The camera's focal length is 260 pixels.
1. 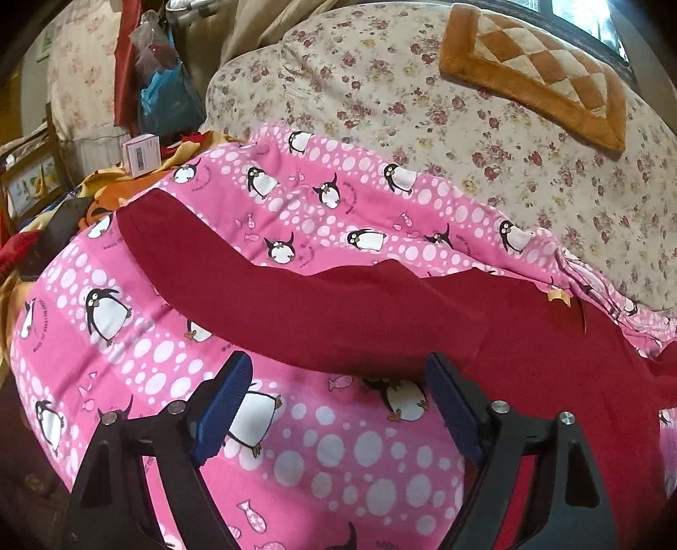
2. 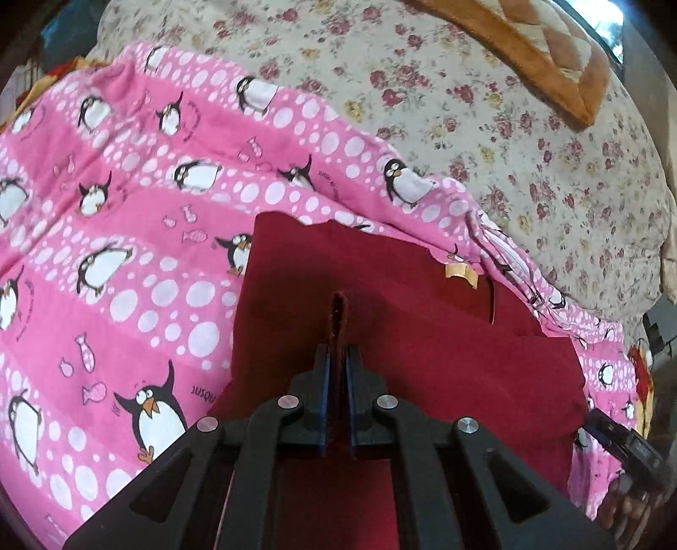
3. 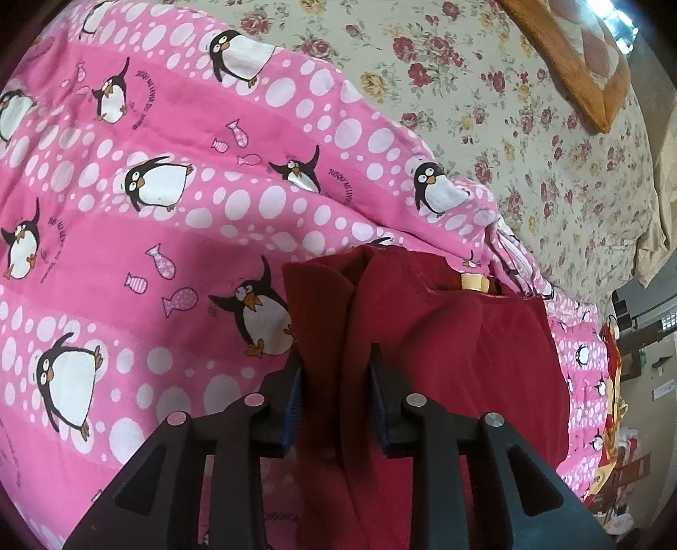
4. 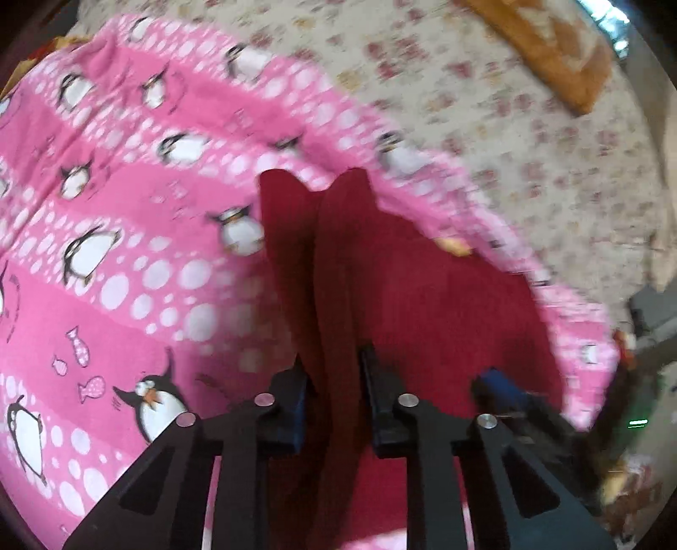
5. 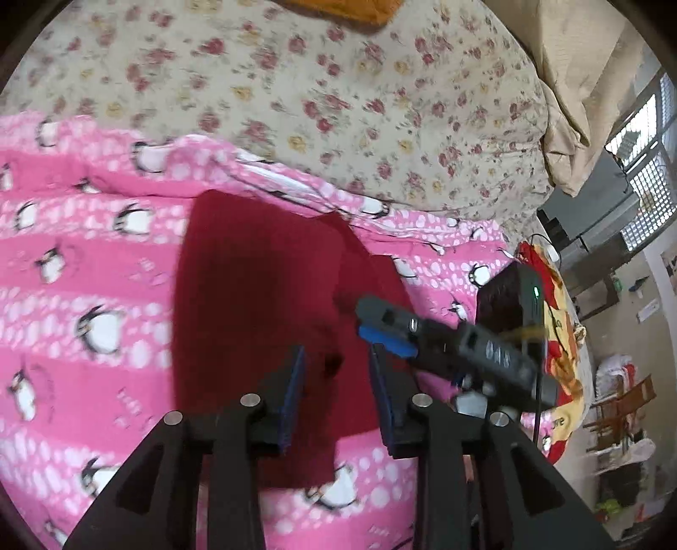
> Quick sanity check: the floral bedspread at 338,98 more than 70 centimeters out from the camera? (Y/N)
N
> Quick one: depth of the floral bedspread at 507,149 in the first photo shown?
~31.6 centimeters
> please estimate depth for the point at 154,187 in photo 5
~23.3 centimeters
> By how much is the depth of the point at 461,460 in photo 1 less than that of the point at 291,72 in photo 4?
5.5 centimeters
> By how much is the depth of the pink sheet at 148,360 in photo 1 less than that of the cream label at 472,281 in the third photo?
6.8 centimeters
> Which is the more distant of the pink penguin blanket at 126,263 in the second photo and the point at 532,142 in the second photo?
The point at 532,142 in the second photo
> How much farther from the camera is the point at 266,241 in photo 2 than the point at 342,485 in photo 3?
8.2 centimeters
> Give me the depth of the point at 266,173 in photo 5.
~28.0 centimeters
